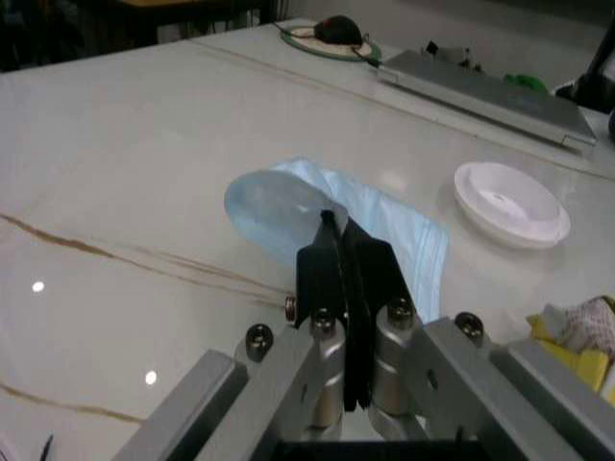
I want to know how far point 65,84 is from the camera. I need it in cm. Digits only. 36.4
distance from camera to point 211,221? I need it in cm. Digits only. 23.9
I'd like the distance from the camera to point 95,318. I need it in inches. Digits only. 6.8
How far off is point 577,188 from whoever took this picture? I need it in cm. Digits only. 36.3
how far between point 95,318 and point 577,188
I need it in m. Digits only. 0.480
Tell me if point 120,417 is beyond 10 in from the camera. No
